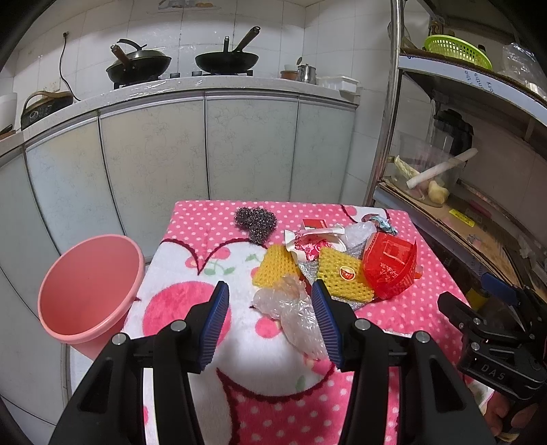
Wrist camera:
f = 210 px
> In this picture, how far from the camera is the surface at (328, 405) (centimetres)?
14.2
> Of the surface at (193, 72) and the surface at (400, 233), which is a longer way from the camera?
surface at (193, 72)
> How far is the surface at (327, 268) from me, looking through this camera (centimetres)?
23.3
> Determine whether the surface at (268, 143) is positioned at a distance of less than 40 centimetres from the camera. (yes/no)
no
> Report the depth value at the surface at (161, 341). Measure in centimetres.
6.5
